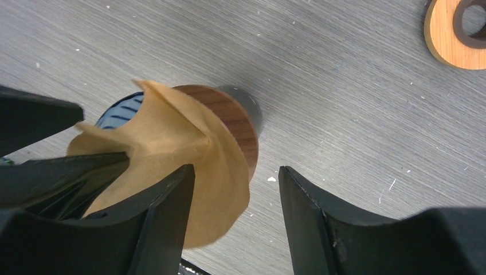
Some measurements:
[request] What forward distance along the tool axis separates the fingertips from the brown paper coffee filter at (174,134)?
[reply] 0.9 centimeters along the approach axis.
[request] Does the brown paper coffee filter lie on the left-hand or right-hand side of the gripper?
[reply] Left, judging by the image.
